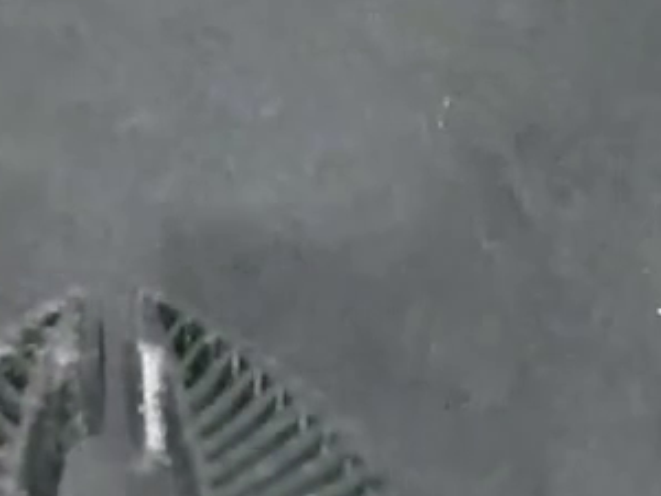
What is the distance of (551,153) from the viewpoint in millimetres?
168

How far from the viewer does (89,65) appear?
0.468 feet

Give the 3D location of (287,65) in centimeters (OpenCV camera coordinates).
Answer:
(-0.6, -2.8, 15.3)

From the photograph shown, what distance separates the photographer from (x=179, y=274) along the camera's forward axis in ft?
0.491

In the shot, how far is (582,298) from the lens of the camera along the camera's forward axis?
0.564ft

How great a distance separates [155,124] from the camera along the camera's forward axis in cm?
14.7

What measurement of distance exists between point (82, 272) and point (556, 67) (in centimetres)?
8.3

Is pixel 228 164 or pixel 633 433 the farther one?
pixel 633 433

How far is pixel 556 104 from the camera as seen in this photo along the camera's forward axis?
168 mm

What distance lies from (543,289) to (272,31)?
0.061 m

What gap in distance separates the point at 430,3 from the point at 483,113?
0.019 metres

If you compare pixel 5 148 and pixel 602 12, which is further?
pixel 602 12

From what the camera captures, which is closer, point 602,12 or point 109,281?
point 109,281

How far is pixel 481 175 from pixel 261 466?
0.080 metres

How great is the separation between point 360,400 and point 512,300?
0.097 feet

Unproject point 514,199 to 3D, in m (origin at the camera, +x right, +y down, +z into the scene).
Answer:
(0.029, -0.008, 0.167)

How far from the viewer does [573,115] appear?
169mm

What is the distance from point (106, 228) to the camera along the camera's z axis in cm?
14.5

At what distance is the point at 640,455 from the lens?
0.177m

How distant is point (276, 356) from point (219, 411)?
0.165 feet

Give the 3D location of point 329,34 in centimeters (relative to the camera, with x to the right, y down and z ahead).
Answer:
(0.0, -3.3, 15.4)
